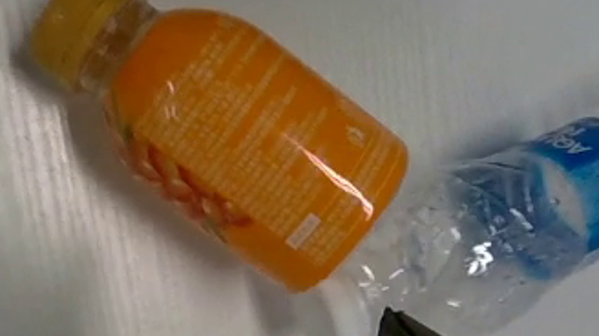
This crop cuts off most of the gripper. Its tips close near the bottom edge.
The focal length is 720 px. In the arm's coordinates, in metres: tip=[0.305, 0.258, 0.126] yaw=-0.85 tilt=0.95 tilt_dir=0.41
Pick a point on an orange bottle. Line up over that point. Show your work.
Orange bottle: pixel (223, 121)
Where the gripper would land: (70, 290)
Error right in the image ≈ 0.030 m
Error up in the image ≈ 0.052 m
Image right, in the arm's axes = (cos(yaw), sin(yaw)) = (cos(-0.85), sin(-0.85)) = (0.660, -0.751)
Image up, in the arm's axes = (-sin(yaw), cos(yaw)) = (0.751, 0.660)
Move = error right × image right + error up × image up = 0.030 × (0.660, -0.751) + 0.052 × (0.751, 0.660) = (0.059, 0.012) m
Goal = tip + move = (0.305, 0.258) + (0.059, 0.012) = (0.364, 0.270) m
Length of the move = √(0.059² + 0.012²) = 0.060 m
Lined up before the move (within 0.02 m)? 0.060 ≥ 0.02, so no
